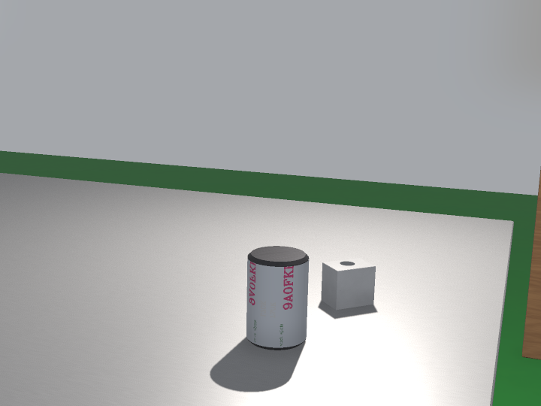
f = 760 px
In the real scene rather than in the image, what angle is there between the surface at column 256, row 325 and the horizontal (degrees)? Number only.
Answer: 90
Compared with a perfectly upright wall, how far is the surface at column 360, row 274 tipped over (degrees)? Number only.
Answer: 0
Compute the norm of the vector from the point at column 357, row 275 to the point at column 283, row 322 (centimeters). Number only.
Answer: 18.6
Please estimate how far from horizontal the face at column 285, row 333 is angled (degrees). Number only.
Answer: 90
